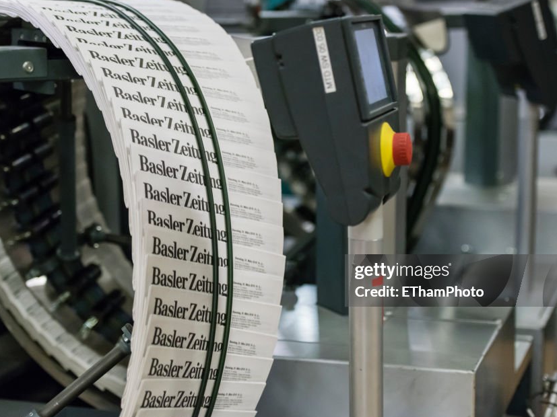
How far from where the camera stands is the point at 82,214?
2068mm

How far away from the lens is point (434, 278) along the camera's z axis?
159 centimetres

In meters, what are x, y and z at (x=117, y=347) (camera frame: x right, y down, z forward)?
(-0.23, 0.20, 1.33)

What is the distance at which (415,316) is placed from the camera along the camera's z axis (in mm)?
1810

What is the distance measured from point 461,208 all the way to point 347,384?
56.0 inches

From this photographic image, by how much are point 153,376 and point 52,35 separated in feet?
1.65

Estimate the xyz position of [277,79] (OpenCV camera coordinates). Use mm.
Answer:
(-2, -161, 1162)

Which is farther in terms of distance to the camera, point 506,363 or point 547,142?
point 547,142

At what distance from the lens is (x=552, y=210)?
109 inches

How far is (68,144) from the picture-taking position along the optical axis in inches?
72.0

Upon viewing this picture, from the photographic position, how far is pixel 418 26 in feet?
9.26

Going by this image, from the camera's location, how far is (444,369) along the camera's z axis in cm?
150

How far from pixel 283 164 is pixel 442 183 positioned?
60 centimetres

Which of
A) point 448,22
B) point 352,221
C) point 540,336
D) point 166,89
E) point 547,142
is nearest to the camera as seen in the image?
point 352,221

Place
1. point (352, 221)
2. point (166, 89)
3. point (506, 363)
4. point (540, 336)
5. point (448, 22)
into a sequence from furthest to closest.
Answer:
1. point (448, 22)
2. point (540, 336)
3. point (506, 363)
4. point (166, 89)
5. point (352, 221)

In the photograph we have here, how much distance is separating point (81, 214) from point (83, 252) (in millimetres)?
91

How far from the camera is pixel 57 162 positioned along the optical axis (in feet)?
6.60

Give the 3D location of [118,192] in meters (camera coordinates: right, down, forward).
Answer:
(-0.39, -0.04, 2.30)

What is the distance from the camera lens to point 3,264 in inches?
70.7

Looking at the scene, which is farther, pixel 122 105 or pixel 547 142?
pixel 547 142

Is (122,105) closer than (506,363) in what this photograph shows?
Yes

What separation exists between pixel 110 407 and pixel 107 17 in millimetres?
713

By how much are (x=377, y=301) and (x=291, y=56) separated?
33 centimetres
